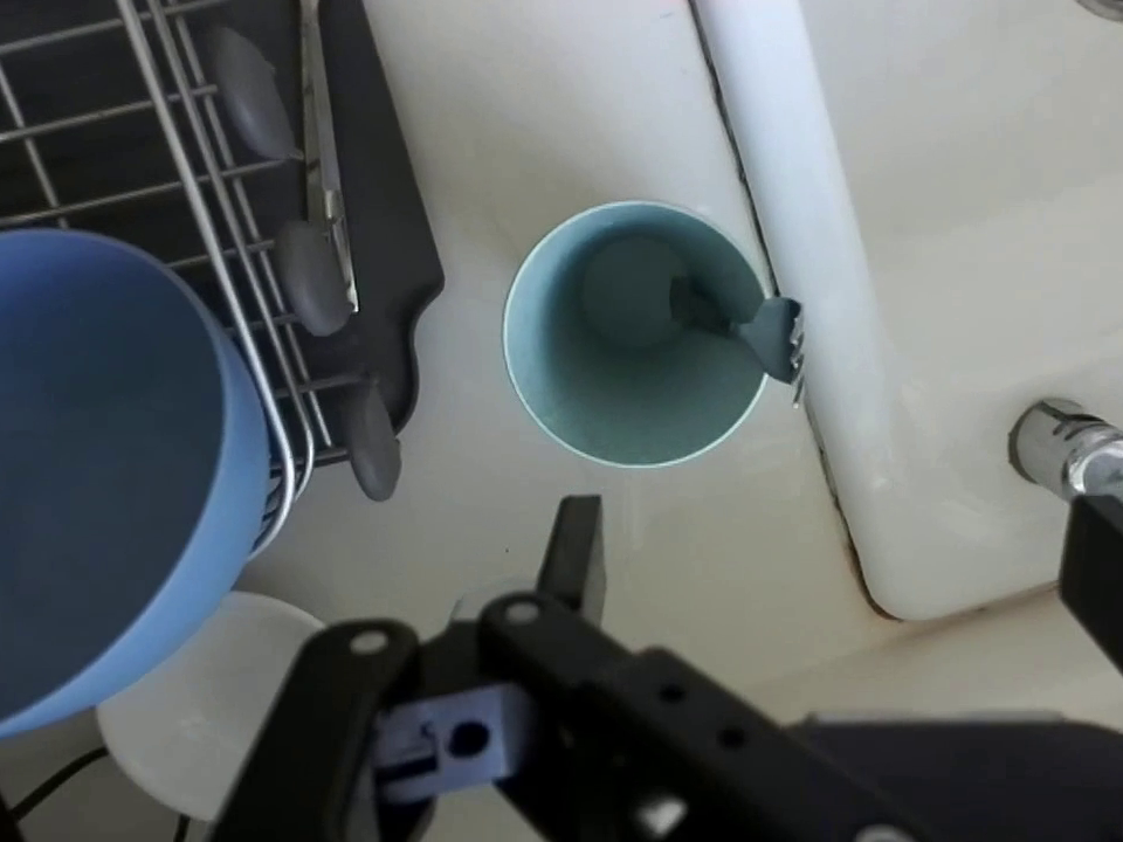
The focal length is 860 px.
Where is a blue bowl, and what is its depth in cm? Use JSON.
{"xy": [94, 436], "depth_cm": 33.7}
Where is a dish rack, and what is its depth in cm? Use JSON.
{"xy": [84, 185], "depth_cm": 34.4}
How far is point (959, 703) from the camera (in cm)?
43.6
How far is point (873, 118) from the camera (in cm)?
57.1
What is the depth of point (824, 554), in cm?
46.1
